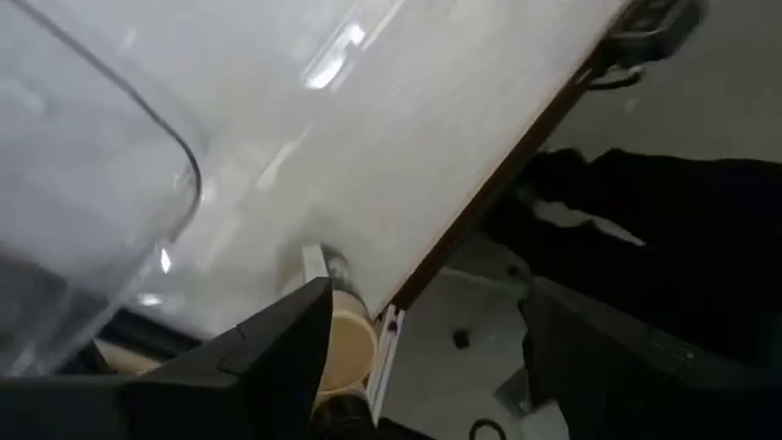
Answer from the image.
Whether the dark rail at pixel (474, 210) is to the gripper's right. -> Yep.
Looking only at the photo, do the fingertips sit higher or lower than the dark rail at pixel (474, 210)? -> Lower.
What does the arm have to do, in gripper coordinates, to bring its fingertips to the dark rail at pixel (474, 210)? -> 6.3 centimeters right; 5.8 centimeters down; 25.1 centimeters forward.
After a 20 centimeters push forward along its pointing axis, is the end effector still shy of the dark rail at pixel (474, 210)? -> Yep.
